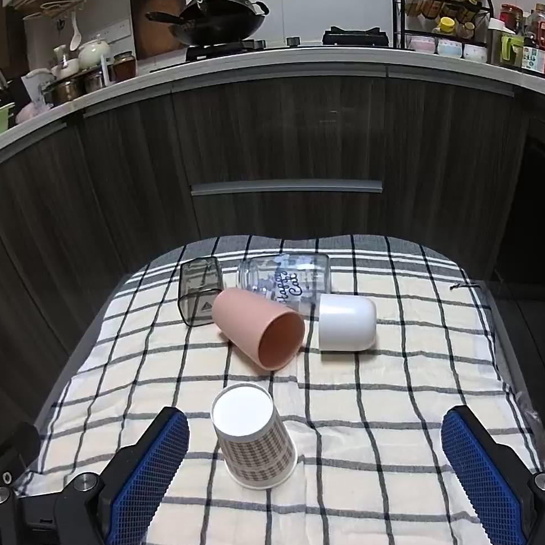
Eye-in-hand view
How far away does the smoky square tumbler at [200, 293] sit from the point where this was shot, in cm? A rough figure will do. 43 centimeters
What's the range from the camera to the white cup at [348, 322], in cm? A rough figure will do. 38 centimeters
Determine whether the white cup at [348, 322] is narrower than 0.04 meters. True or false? False
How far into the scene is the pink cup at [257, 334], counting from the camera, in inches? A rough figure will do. 14 inches
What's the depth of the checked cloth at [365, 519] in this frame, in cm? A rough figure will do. 27 centimeters
